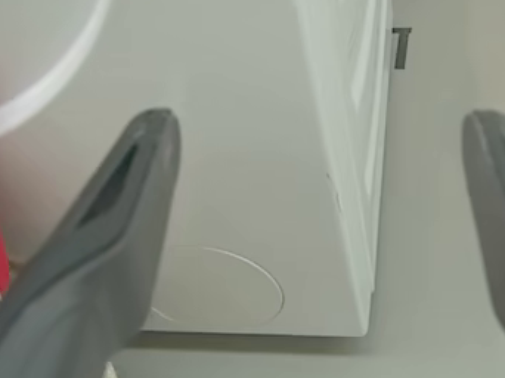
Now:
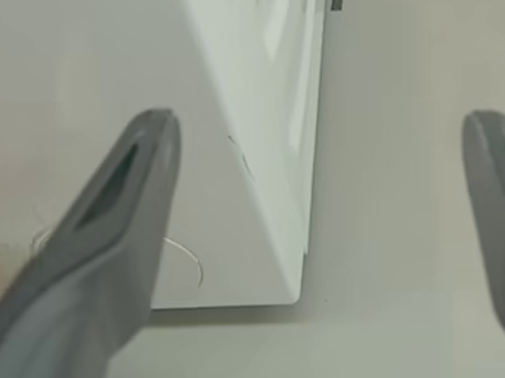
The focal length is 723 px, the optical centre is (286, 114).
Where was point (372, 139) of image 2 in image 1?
[434, 189]
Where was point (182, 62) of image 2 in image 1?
[297, 109]
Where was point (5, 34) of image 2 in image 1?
[149, 77]
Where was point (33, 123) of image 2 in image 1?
hidden
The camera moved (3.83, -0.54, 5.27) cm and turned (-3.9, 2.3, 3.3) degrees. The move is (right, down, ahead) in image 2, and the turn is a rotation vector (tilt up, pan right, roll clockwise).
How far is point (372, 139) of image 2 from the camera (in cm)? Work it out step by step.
Same point in image 1: (434, 189)
Lens distortion: small
Corrected for the turn = (434, 189) rotated by (3.9, -2.3, -3.3) degrees = (406, 131)
Parallax in x = 406 - 372 = 34 px
Pixels from centre = 406 - 286 = 120 px
Depth = (focal length * move right - pixels from centre * move ahead) / parallax = (723 * 3.83 - 120 * 5.27) / 34 = (2769.09 - 632.4) / 34 = 2136.69 / 34 = 62.8 cm
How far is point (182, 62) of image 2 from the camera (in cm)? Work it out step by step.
Same point in image 1: (297, 109)
Lens distortion: small
Corrected for the turn = (297, 109) rotated by (3.9, -2.3, -3.3) degrees = (266, 60)
Parallax in x = 266 - 182 = 84 px
Pixels from centre = 266 - 286 = -20 px
Depth = (focal length * move right - pixels from centre * move ahead) / parallax = (723 * 3.83 - (-20) * 5.27) / 84 = (2769.09 - (-105.4)) / 84 = 2874.49 / 84 = 34.2 cm
